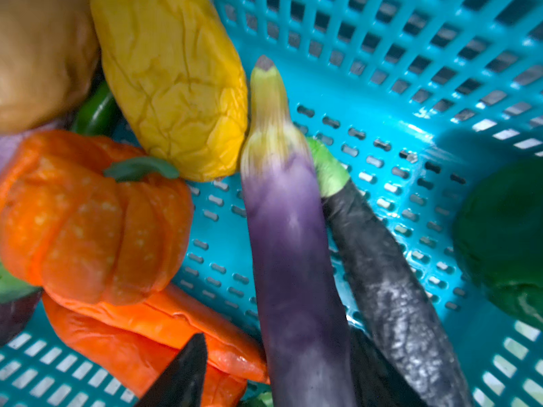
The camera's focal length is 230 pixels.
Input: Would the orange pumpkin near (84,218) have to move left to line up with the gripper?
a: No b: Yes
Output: a
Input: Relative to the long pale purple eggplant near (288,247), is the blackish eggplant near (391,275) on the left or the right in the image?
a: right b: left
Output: a
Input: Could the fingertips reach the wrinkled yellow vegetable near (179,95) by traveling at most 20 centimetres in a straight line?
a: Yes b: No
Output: a
